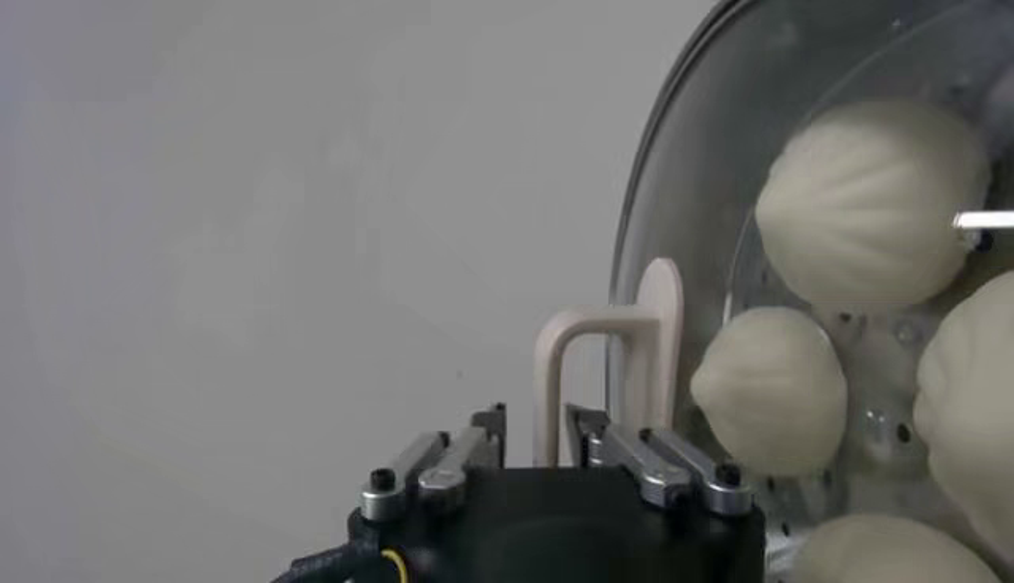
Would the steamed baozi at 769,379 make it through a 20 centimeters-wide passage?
Yes.
